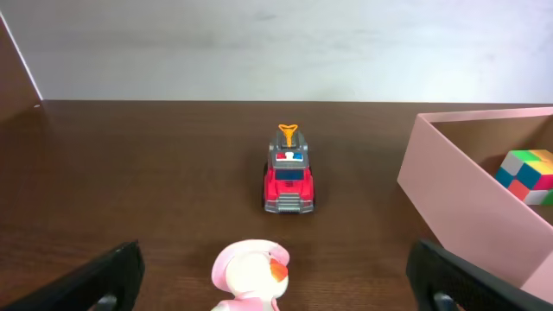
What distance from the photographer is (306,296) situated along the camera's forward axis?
25.7cm

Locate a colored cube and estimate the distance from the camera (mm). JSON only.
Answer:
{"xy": [528, 173], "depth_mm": 335}

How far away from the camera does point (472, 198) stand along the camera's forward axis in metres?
0.257

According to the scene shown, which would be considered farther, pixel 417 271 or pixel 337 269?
pixel 337 269

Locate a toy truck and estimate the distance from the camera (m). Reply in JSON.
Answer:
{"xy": [290, 176], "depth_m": 0.321}

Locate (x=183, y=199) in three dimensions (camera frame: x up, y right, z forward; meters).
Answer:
(-0.057, -0.123, 0.366)

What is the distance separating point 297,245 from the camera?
0.305 m

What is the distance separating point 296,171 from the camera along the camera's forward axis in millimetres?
316

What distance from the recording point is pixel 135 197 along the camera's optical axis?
0.369 metres

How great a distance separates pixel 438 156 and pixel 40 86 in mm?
804

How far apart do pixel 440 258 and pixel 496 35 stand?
65.4 centimetres

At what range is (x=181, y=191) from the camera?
1.242ft

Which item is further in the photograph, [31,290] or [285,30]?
[285,30]

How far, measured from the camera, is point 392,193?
1.228ft

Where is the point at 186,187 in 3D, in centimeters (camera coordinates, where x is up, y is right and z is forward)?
(-4.4, -12.6, 38.5)

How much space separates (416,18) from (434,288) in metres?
0.582

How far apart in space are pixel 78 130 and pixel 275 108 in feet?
1.251

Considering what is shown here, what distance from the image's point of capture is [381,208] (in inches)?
13.78

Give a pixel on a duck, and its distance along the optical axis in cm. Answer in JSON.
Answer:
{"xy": [251, 272], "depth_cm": 22.9}

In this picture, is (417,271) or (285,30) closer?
(417,271)
